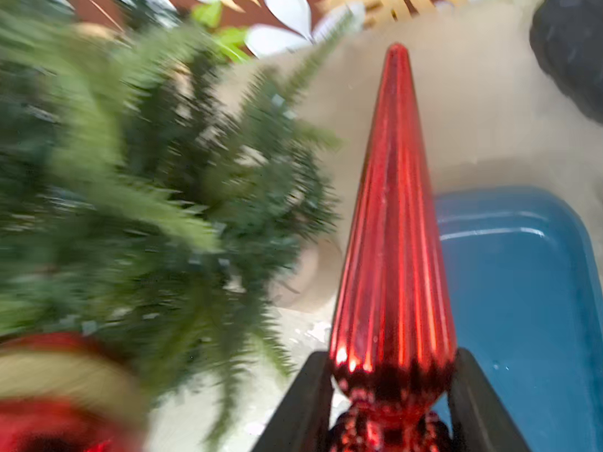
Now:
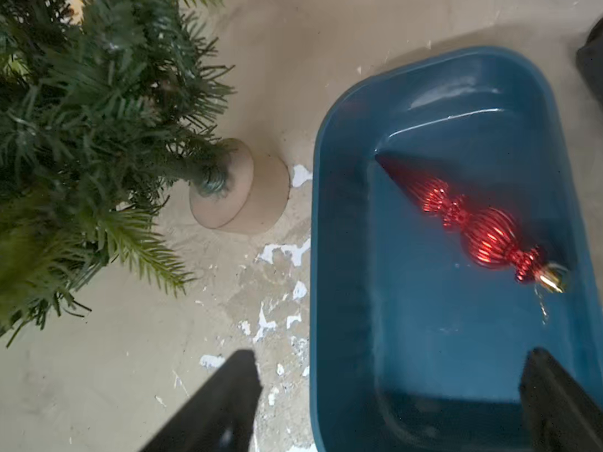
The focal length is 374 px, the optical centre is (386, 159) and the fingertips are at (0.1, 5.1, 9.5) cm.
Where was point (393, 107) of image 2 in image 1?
[445, 218]
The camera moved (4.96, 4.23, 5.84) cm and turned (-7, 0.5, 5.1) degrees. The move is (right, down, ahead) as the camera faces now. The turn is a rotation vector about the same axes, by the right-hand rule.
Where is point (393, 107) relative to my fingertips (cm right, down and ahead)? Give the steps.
In image 1: (445, 218)
Lens distortion: small, but non-square pixels can throw off triangulation
Estimated depth ≈ 30.0 cm
Right of the camera ≈ 0.5 cm
Down from the camera ≈ -3.9 cm
Offset = (right, down, depth) - fingertips = (0.5, -3.9, 30.0) - (0.1, 5.1, 9.5) = (0.4, -9.0, 20.5) cm
Would closing now pinch that exact spot? no
